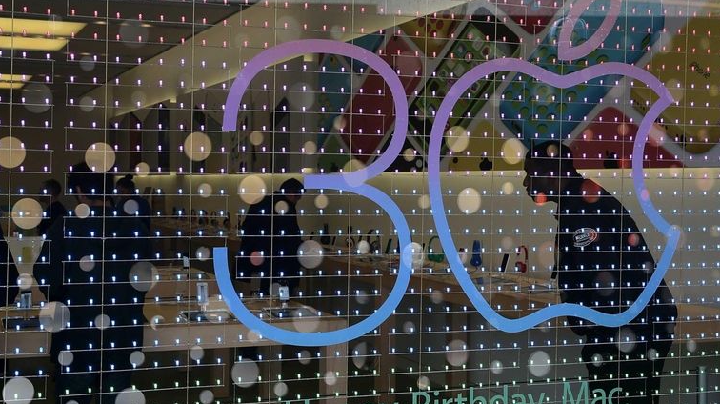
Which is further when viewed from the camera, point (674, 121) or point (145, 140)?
point (674, 121)

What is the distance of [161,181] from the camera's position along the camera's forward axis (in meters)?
4.32

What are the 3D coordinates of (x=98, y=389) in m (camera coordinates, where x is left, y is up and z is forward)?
(1.19, -0.85, 4.30)

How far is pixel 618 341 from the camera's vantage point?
5.10 meters

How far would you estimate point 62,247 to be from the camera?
4193 millimetres

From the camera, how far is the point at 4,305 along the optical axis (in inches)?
163

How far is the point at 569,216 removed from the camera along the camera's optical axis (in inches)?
197

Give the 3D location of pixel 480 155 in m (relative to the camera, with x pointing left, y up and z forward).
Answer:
(-0.61, 0.23, 4.76)

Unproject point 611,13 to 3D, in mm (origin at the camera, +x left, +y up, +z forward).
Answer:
(-1347, 1006, 5065)

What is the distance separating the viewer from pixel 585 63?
16.4ft

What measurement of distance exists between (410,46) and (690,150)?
1.74 meters

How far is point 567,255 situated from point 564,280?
13cm

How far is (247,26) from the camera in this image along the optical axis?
4.47 metres

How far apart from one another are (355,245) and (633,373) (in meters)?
1.79

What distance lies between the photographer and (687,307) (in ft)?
17.2

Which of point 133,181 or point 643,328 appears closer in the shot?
point 133,181

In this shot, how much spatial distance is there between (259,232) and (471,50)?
142 centimetres

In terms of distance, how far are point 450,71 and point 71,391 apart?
2.36 m

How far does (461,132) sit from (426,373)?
48.0 inches

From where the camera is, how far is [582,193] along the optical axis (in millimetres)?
5018
